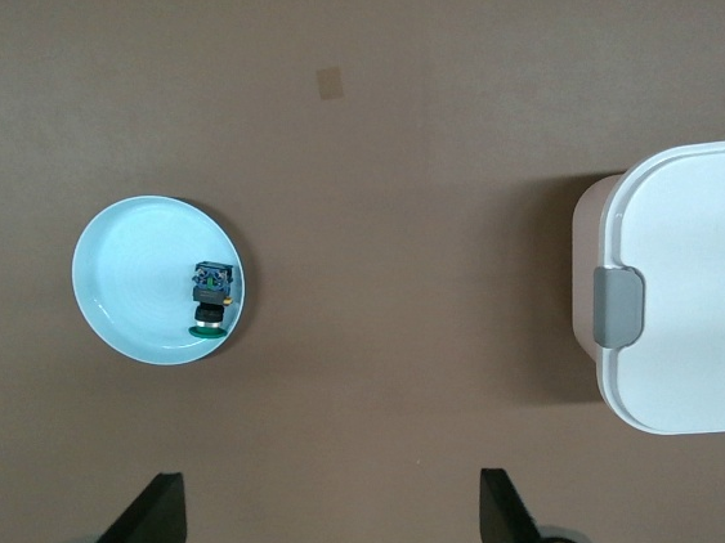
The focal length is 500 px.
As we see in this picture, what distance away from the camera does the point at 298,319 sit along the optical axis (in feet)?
1.818

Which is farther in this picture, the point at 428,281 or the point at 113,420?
the point at 113,420

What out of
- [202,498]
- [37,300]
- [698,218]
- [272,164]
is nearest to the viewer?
[698,218]

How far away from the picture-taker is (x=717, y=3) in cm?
48.5

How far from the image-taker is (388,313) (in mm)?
550

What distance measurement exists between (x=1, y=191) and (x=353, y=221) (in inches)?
14.85

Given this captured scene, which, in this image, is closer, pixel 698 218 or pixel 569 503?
pixel 698 218

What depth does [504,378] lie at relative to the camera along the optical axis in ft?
1.838

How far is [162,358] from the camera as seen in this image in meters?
0.552

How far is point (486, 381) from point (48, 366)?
504 mm

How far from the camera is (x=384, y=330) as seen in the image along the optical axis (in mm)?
553

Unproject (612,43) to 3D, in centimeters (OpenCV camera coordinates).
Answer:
(24.6, -22.5, 49.3)

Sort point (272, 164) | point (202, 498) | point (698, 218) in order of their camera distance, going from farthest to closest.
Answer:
point (202, 498) > point (272, 164) > point (698, 218)

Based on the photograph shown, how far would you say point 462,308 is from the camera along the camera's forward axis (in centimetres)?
54.7

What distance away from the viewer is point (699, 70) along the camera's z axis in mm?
496

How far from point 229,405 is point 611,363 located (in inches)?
15.96

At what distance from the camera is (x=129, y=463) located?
0.592 meters

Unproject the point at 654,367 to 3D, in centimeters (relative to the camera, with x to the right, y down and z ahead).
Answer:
(23.6, 7.7, 39.4)

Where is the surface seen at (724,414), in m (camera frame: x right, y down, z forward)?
(0.298, 0.118, 0.400)

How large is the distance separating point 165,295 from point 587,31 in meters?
0.513

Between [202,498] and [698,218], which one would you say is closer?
[698,218]

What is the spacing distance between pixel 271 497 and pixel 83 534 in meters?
0.247

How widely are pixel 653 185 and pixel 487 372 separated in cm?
27.2
